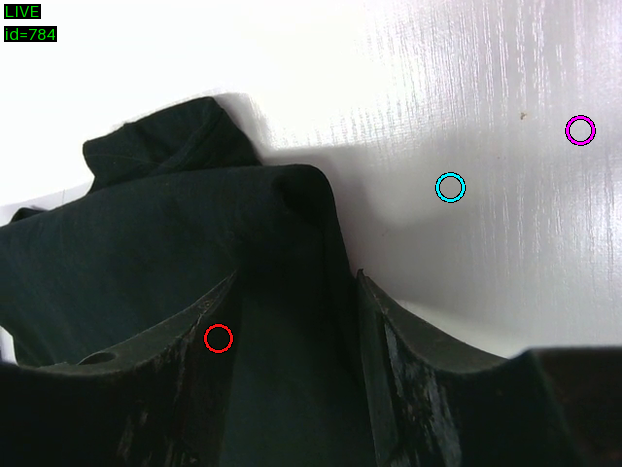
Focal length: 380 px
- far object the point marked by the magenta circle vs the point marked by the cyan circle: point marked by the cyan circle
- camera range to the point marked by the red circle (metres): 0.11
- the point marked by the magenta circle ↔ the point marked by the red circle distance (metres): 0.12
